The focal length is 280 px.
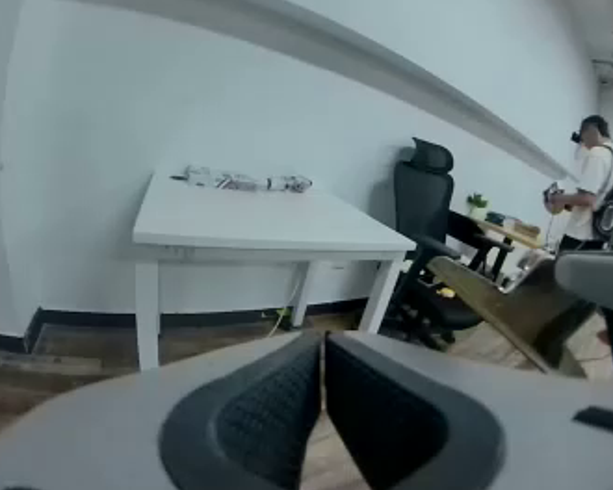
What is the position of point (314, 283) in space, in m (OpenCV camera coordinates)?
(0.047, 0.217, 1.601)

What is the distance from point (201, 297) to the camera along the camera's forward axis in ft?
4.36

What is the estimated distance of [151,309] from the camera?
2.138 ft

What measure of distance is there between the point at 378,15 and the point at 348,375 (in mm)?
1350

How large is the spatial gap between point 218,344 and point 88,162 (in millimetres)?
975

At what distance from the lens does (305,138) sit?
121.4 cm

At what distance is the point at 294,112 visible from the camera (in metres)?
1.14

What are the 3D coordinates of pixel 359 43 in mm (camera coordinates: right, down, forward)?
(240, -905, 1043)

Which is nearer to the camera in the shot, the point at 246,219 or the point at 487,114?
the point at 246,219

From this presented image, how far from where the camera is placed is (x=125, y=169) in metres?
0.95

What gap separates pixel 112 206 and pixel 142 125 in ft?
1.14

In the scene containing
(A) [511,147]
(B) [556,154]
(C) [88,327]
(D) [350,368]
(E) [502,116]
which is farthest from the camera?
(B) [556,154]

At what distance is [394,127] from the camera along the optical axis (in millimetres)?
1398

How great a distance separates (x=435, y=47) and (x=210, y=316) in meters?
1.79

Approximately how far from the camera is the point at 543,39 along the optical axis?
1.52 metres

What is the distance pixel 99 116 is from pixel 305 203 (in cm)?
85.7

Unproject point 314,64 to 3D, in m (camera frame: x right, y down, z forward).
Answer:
(0.034, -0.799, 1.072)

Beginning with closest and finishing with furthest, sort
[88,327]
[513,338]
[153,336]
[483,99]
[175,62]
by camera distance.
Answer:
[513,338] → [153,336] → [175,62] → [88,327] → [483,99]

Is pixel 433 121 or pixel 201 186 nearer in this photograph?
pixel 201 186

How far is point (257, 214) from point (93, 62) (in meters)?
0.83

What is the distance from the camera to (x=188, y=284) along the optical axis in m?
1.27

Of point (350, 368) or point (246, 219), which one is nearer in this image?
point (350, 368)

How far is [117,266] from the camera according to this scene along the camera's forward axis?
3.608 ft
